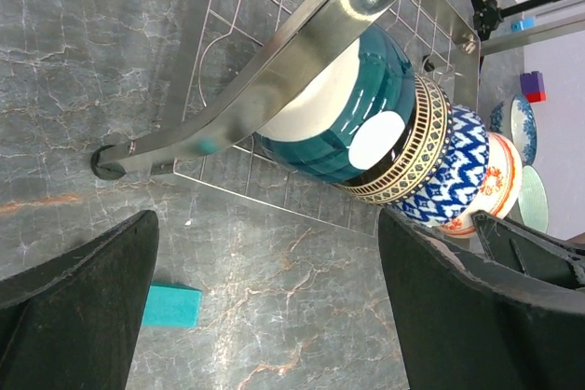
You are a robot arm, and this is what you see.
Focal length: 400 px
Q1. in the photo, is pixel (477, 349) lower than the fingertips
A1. yes

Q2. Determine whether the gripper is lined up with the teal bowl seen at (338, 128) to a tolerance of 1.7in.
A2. no

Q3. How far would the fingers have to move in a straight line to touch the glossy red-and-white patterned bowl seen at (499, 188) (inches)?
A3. about 11.6in

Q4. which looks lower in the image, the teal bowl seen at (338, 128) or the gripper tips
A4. the gripper tips

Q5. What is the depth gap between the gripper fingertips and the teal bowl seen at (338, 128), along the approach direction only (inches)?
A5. about 3.2in

